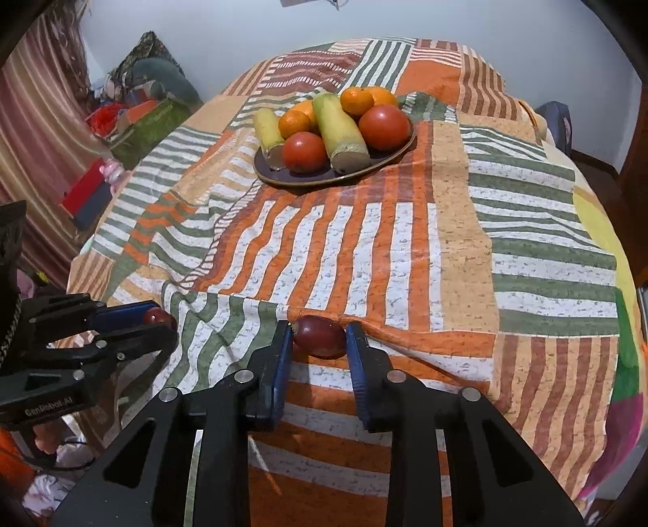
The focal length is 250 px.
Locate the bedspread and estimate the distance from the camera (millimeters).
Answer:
(405, 251), 149 millimeters

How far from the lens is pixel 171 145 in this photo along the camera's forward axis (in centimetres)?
36.9

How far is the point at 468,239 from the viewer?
0.139 m

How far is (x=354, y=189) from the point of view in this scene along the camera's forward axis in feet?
0.675

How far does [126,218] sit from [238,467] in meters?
0.423

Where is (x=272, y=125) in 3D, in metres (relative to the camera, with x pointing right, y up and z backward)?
(-0.054, 0.176, -0.270)

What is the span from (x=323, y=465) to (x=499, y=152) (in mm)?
303

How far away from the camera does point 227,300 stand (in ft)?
0.512

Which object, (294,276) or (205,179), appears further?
(205,179)

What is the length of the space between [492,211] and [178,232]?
0.305m

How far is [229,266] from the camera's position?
0.187 metres

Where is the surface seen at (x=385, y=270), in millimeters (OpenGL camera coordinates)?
(41, -1, -146)

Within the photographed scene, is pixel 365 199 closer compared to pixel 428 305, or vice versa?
pixel 428 305

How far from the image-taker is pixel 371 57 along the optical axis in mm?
397

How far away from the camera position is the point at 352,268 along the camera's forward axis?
157 millimetres

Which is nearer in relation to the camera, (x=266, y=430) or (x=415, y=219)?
(x=266, y=430)

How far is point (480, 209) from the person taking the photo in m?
0.166

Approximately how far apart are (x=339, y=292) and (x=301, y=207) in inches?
3.83
